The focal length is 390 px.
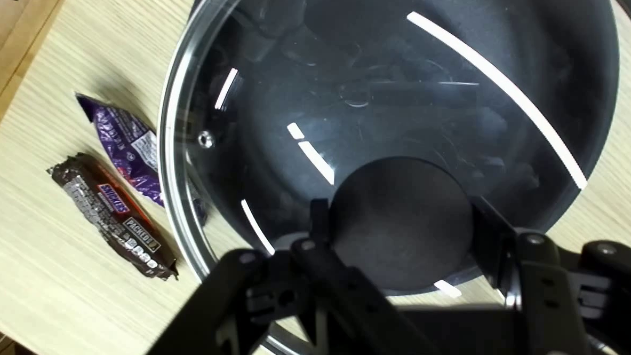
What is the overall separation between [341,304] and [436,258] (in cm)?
6.6

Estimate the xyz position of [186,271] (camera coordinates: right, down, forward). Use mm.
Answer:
(-124, 91, 381)

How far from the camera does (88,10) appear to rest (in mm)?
304

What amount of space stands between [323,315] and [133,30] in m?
0.290

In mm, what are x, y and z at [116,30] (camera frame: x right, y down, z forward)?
(-153, -113, 307)

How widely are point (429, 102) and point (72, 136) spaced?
296 mm

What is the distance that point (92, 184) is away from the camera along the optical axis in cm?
33.3

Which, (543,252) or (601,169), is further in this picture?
(601,169)

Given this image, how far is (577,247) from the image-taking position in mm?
339

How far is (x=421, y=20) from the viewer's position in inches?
9.37

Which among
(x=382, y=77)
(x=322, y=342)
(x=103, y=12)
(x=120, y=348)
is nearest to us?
(x=322, y=342)

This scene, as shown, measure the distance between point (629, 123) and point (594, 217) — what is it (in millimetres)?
81

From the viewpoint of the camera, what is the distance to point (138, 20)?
30.3 centimetres

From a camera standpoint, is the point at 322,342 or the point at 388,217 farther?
the point at 388,217

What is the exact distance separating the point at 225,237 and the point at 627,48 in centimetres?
35.5

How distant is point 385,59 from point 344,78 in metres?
0.028

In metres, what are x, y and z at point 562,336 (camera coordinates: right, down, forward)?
(0.049, 0.032, 0.077)

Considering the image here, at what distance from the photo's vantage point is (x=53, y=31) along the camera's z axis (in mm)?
312

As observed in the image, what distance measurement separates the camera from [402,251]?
146 mm

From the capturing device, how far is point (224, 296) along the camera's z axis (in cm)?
10.0

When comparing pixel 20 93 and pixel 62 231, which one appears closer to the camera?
pixel 20 93

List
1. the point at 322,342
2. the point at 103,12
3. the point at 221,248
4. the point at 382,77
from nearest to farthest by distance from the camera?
the point at 322,342, the point at 382,77, the point at 103,12, the point at 221,248

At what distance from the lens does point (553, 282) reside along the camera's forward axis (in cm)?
9.7
